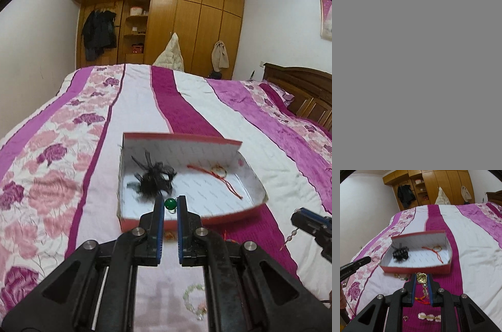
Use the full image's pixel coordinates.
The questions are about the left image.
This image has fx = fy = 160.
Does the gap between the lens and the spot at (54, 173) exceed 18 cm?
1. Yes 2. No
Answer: 1
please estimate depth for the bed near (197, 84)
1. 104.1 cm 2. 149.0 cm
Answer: 1
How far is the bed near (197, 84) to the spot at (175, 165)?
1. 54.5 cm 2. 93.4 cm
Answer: 2
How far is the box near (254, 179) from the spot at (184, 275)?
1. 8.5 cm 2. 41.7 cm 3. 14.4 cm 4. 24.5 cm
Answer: 4
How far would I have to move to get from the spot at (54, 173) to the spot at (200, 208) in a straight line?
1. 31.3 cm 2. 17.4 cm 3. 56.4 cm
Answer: 1
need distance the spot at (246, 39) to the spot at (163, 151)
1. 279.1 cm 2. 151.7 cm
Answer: 1
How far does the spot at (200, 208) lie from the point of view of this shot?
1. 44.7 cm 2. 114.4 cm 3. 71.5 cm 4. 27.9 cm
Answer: 4
